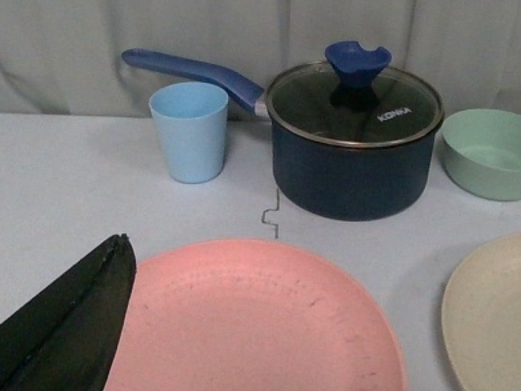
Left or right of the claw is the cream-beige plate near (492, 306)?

right

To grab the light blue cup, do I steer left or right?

left

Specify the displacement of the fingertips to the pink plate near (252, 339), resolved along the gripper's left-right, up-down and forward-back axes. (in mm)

37 mm to the left; 255 mm down; 178 mm forward

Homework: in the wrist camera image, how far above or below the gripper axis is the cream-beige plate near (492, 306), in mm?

252 mm down

